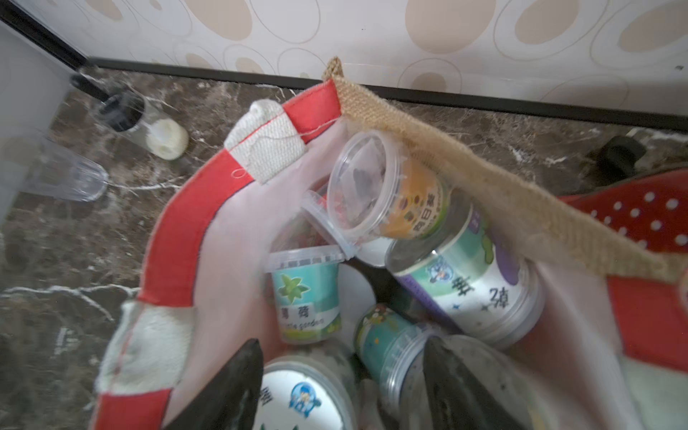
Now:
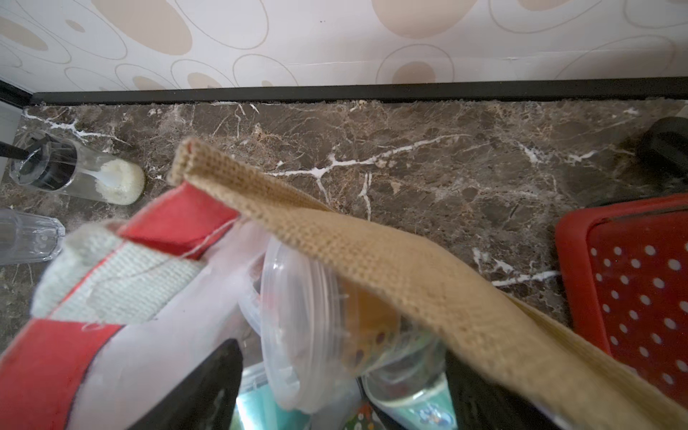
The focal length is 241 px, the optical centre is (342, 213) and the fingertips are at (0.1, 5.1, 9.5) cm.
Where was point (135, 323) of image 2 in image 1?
[258, 181]
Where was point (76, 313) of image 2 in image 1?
[240, 156]
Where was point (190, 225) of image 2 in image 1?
[314, 115]
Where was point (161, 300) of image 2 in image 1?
[276, 169]
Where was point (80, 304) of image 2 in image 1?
[245, 149]
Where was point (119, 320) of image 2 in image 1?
[253, 174]
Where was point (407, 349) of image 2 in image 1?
[426, 224]
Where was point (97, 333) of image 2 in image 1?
[234, 182]
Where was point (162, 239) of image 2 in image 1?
[297, 120]
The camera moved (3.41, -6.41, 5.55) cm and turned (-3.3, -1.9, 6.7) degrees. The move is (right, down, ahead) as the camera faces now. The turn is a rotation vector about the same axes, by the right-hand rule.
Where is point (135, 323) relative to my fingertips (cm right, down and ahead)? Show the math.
Same point in image 1: (258, 181)
Lens distortion: small
With the camera's turn undone = (258, 181) rotated by (3.3, 1.9, -6.7) degrees = (262, 177)
Disparity in y = 177 - 323 = -146 px
Pixels from centre = 177 - 213 = -36 px
Depth = (focal length * move down - pixels from centre * move ahead) / disparity = (241 * (-6.41) - (-36) * 5.55) / (-146) = (-1544.81 - (-199.8)) / (-146) = -1345.01 / (-146) = 9.2 cm
Right of the camera: about -7.9 cm
Down from the camera: about 3.9 cm
From the fingertips = (right, down, depth) - fingertips = (-7.9, 3.9, 9.2) - (0.1, 5.1, 9.5) = (-8.0, -1.2, -0.3) cm
If I closed now, would that point be between the fingertips? no
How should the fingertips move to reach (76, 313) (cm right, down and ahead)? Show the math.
Same point in image 1: (240, 156)
Lens distortion: small
With the camera's turn undone = (240, 156) rotated by (3.3, 1.9, -6.7) degrees = (241, 154)
Disparity in x = 241 - 76 = 165 px
Pixels from centre = 241 - 342 = -101 px
Depth = (focal length * move right - pixels from centre * move ahead) / disparity = (241 * 3.41 - (-101) * 5.55) / 165 = (821.81 - (-560.55)) / 165 = 1382.36 / 165 = 8.4 cm
Right of the camera: about -9.3 cm
Down from the camera: about 3.3 cm
From the fingertips = (right, down, depth) - fingertips = (-9.3, 3.3, 8.4) - (0.1, 5.1, 9.5) = (-9.4, -1.8, -1.1) cm
If I closed now, would that point be between the fingertips? no
